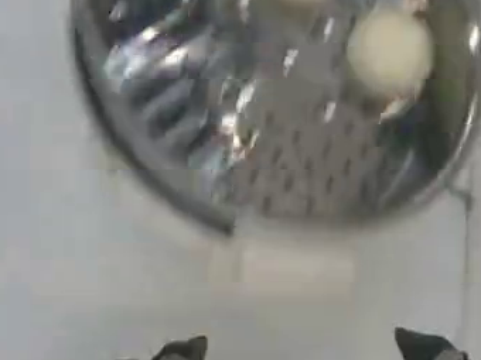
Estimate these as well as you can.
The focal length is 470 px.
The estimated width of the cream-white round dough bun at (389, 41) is 6.9 cm.
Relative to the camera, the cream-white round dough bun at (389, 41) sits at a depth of 36.7 cm.
